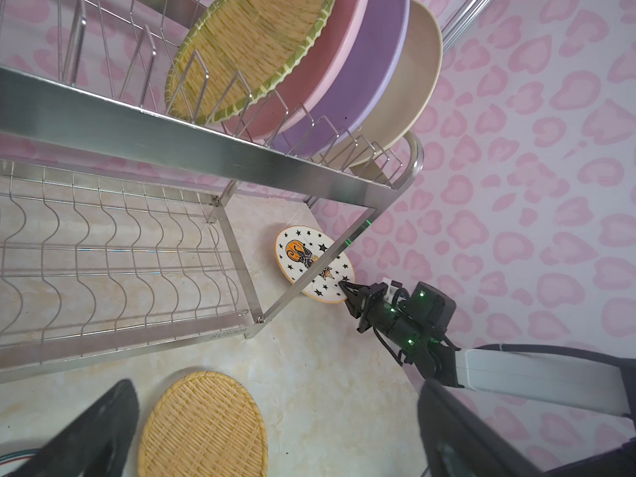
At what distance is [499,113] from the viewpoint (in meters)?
0.727

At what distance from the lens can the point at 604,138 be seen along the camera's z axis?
0.631m

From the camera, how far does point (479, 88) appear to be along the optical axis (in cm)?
75.0

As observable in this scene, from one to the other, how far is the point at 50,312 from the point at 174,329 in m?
0.168

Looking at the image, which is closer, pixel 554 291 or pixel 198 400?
pixel 198 400

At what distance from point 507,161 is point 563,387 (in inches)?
18.77

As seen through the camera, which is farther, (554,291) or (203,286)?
(554,291)

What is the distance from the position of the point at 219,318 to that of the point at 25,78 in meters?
0.457

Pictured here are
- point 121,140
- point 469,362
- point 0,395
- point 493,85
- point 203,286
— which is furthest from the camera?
point 493,85

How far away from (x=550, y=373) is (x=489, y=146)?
0.497 meters

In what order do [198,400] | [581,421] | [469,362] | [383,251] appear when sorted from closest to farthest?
[198,400] < [469,362] < [581,421] < [383,251]

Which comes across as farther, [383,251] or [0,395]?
[383,251]

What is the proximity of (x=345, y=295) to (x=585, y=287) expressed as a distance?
46.2cm

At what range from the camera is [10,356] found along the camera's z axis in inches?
11.33

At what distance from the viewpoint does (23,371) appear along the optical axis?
0.946 ft

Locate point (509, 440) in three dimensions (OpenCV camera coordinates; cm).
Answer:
(41.9, 42.3, 72.0)

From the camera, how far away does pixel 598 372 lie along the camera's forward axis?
386 millimetres

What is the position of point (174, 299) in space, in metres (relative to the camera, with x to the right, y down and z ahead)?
(-0.250, 0.100, 0.467)

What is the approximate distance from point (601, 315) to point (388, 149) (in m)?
0.603

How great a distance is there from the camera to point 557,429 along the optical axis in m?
0.673

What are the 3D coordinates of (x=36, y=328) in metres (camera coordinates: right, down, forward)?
(-0.360, 0.108, 0.317)

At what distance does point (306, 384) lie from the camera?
1.806 feet

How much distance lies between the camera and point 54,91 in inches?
4.10
